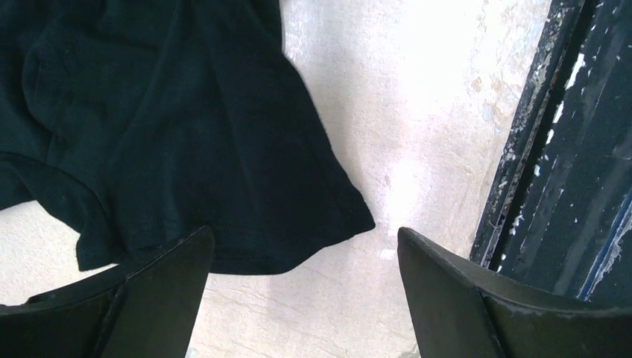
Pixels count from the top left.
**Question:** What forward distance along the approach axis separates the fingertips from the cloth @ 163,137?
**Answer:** Around 57 millimeters to go.

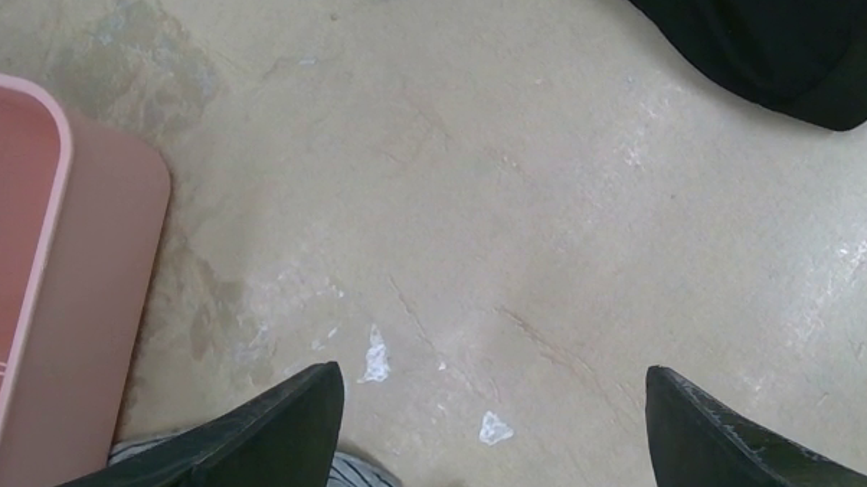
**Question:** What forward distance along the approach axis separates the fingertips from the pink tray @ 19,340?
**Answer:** Around 63 millimeters to go.

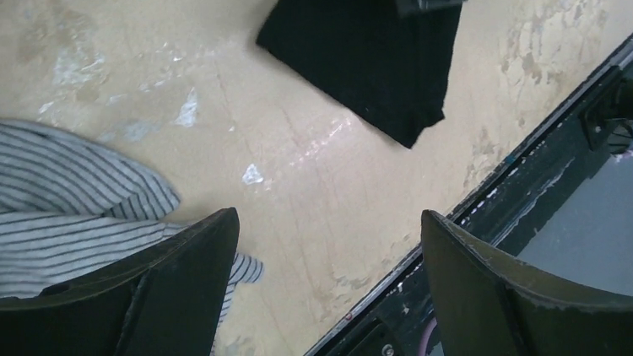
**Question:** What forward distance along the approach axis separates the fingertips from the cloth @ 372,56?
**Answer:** Around 214 millimeters to go.

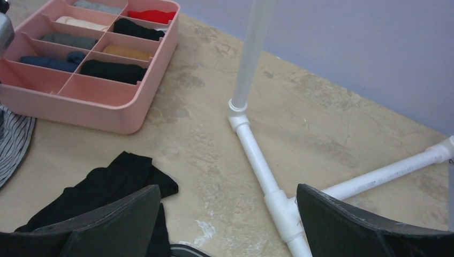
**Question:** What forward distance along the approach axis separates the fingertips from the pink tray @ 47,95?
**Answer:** Around 191 millimeters to go.

